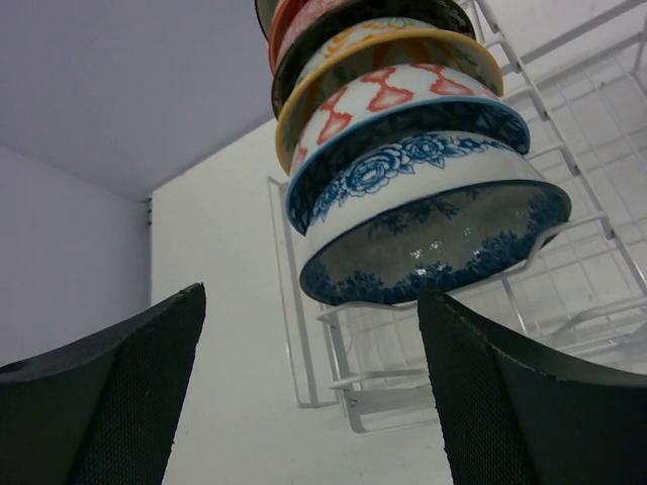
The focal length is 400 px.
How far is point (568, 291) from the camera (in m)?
0.387
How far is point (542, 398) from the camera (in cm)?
6.2
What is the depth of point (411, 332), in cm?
45.5
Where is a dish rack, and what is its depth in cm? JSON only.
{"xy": [576, 297], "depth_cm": 38.1}
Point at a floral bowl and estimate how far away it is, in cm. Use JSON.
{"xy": [448, 224], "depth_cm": 21.9}
